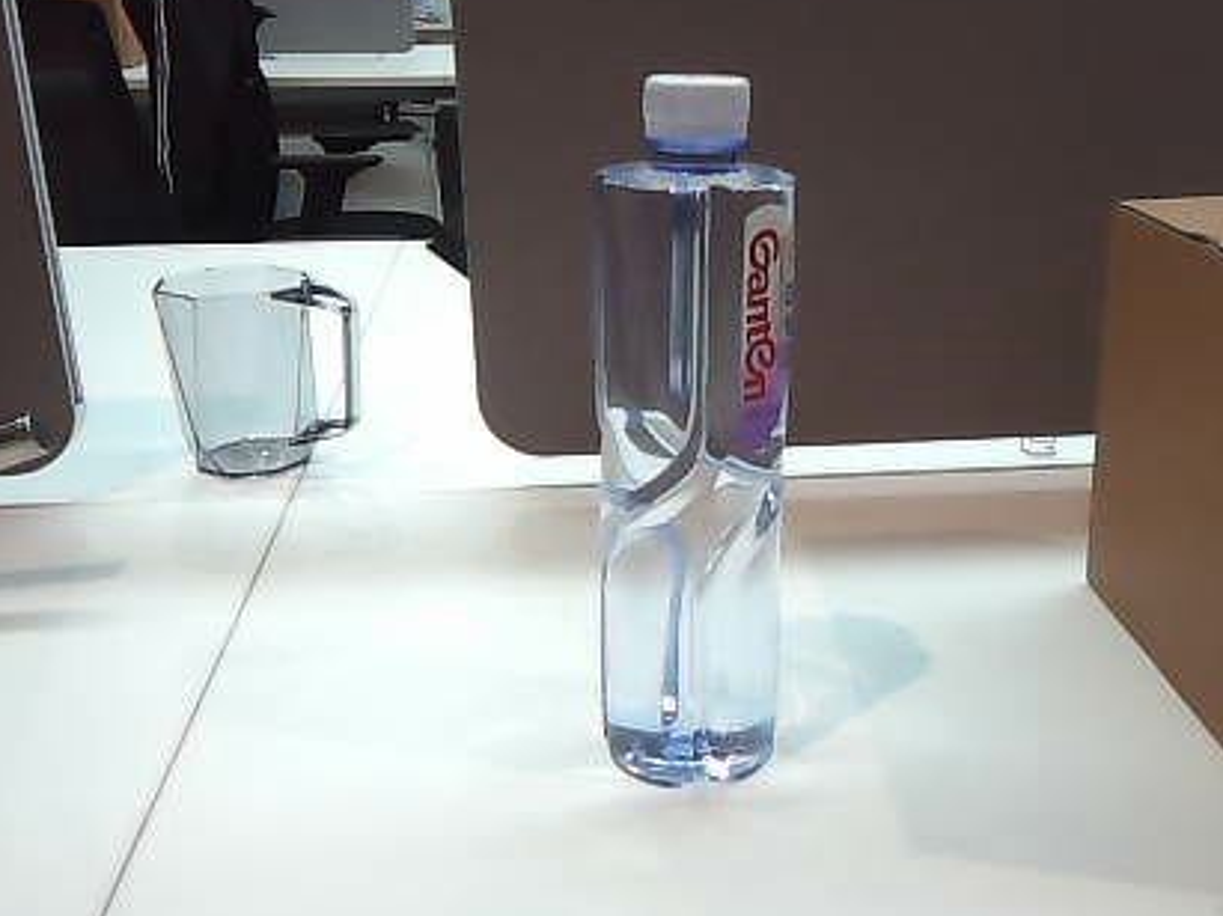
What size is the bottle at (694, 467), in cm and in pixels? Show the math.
Real span ~ 23.4 cm
Edge pixels: (694, 78), (694, 783)
Span in pixels = 783 - 78 = 705 px
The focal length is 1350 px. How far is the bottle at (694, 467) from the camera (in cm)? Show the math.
Depth = focal length * real span / span in pixels = 1350 * 23.4 / 705 = 44.8 cm
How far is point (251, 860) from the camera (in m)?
0.429
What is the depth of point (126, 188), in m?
2.472
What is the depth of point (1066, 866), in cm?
42.4
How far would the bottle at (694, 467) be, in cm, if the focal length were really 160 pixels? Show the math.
Depth = focal length * real span / span in pixels = 160 * 23.4 / 705 = 5.3 cm
